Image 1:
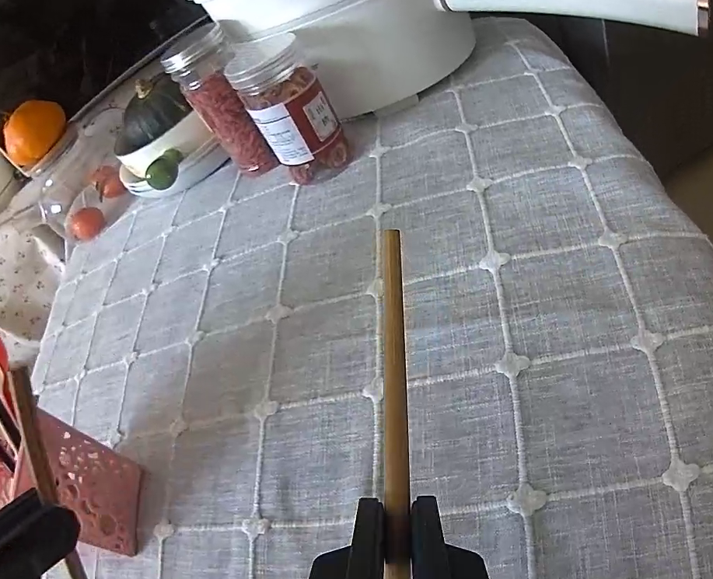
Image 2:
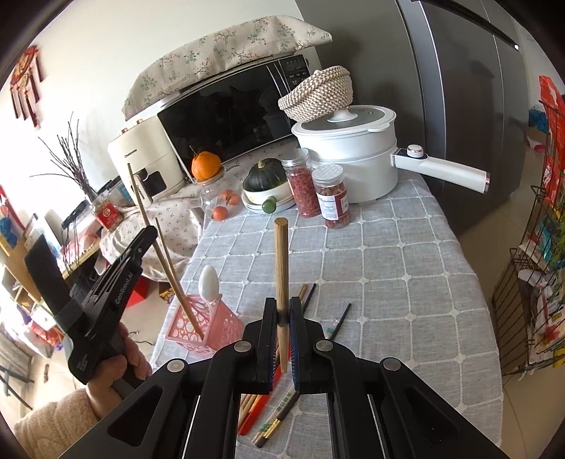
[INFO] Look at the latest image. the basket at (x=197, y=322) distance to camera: 0.296 meters
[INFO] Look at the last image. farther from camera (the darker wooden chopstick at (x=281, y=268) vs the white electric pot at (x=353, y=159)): the white electric pot
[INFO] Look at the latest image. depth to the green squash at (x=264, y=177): 0.495 meters
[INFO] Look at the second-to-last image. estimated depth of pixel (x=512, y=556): 0.172 meters
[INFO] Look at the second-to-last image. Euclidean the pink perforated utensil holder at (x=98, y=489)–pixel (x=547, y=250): 0.307 meters
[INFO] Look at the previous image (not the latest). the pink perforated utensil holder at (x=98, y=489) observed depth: 0.248 meters
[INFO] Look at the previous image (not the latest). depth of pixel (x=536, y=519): 0.178 meters
